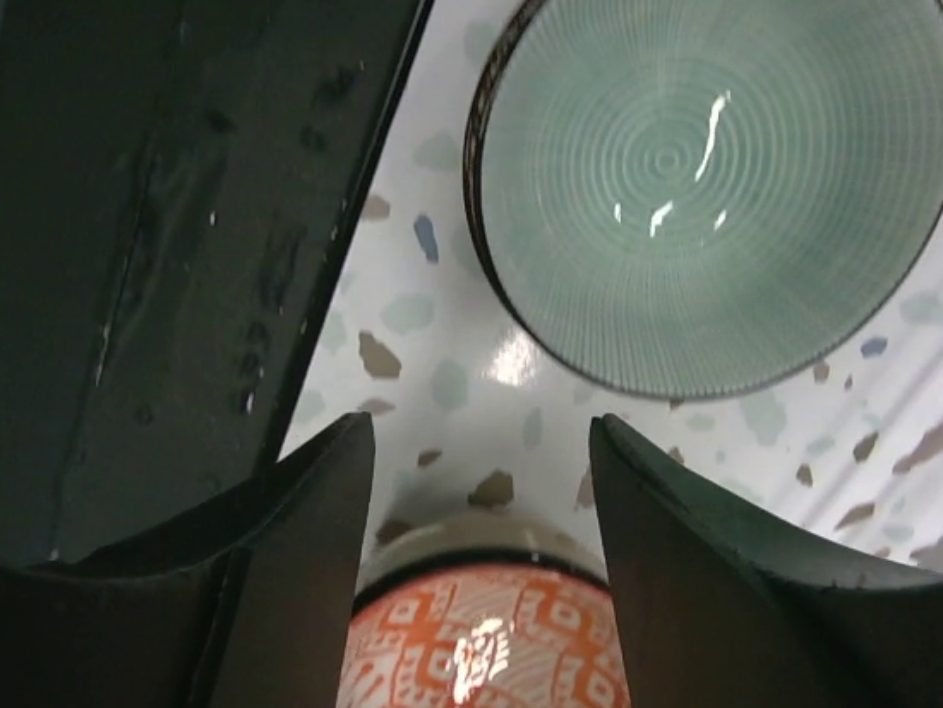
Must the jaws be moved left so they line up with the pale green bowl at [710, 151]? No.
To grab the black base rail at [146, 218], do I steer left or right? From what I can see, left.
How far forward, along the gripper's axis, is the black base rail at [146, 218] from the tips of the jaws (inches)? Around 3.5 inches to go.
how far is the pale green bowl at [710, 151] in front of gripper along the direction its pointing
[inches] It's 3.1 inches.
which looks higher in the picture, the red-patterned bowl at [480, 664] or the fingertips In the picture, the fingertips appear higher than the red-patterned bowl at [480, 664].
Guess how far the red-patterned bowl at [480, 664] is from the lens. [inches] Approximately 9.6 inches.
